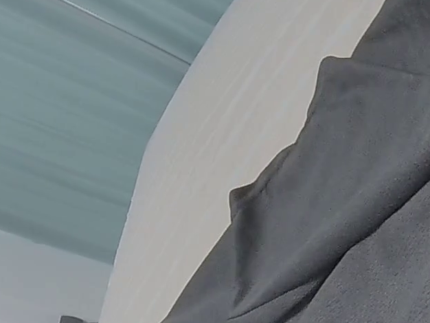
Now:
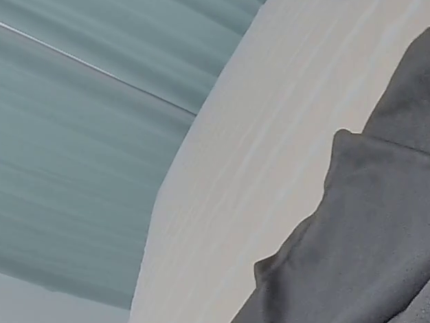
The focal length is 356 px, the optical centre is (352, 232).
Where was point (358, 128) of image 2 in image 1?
[346, 54]
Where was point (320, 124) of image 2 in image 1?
[311, 58]
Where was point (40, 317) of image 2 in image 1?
[27, 267]
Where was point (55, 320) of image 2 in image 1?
[42, 271]
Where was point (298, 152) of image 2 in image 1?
[286, 87]
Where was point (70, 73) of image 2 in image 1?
[65, 19]
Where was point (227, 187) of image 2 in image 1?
[215, 129]
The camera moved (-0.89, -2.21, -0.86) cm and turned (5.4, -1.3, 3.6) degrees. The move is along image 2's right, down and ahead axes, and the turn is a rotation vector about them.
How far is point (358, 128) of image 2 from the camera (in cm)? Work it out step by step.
In image 1: (346, 54)
Lens distortion: too large to triangulate
Depth ~ 25.4 cm
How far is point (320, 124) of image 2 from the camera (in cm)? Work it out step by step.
In image 1: (311, 58)
Lens distortion: too large to triangulate
Depth ~ 30.7 cm
